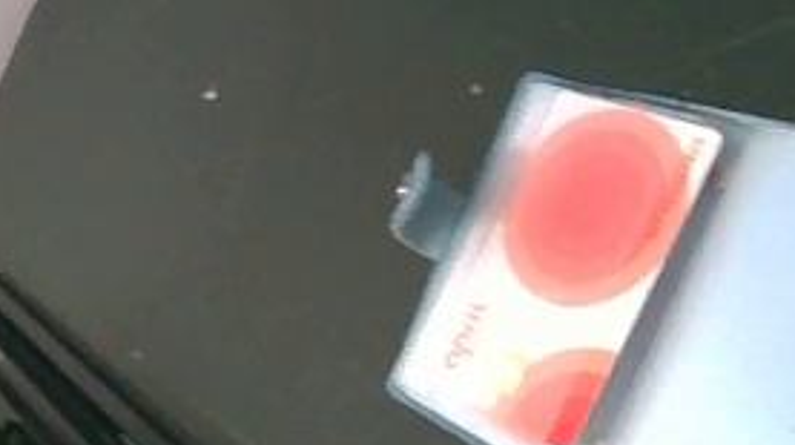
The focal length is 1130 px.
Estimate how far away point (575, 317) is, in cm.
27.8
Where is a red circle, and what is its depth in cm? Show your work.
Location: (595, 199)
Opposite edges: (557, 300), (637, 112)
Apparent size = √((637 − 557)² + (300 − 112)²) = 204 px
Real size ≈ 5.2 cm
Distance = focal length × real size ÷ apparent size = 1130 × 5.2 ÷ 204 = 28.8 cm
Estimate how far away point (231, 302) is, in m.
0.41
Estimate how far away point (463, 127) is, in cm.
35.2
